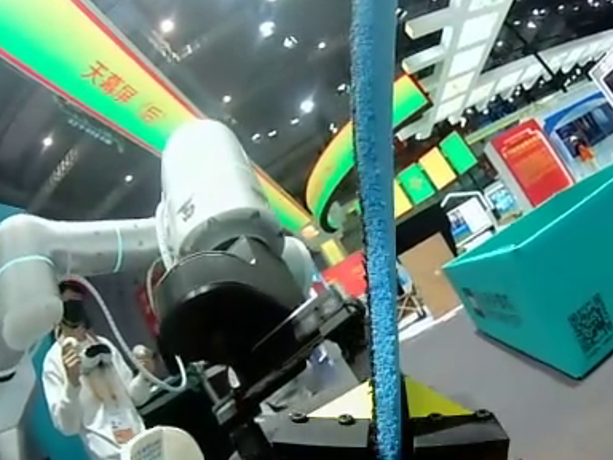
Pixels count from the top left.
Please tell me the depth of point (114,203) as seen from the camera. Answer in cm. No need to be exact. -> Maybe 666 cm.
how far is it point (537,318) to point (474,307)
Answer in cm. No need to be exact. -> About 24 cm.
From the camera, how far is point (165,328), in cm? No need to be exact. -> Around 17 cm.
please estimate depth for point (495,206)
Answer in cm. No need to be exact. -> I'd estimate 663 cm.
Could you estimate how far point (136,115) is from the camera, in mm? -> About 5465 mm from the camera.
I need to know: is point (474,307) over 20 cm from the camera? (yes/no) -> yes
